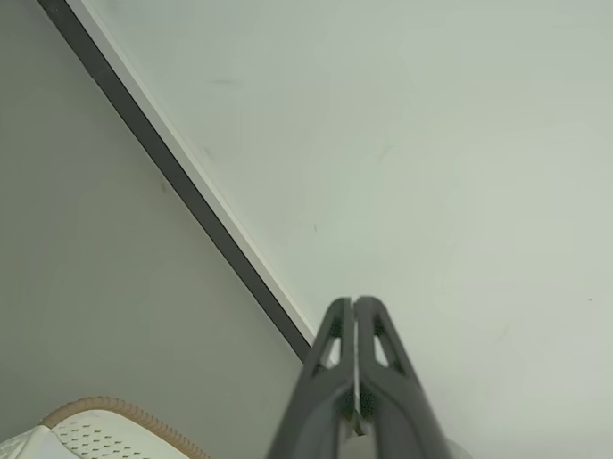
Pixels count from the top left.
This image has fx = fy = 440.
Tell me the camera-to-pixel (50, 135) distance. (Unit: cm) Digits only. 64.4
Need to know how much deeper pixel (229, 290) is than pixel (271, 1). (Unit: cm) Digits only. 20.2
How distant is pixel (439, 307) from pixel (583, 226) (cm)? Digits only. 28.8
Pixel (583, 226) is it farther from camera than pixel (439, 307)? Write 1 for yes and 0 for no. 0
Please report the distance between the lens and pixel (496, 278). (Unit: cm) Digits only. 76.3
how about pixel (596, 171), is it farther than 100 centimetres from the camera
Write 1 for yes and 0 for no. 0
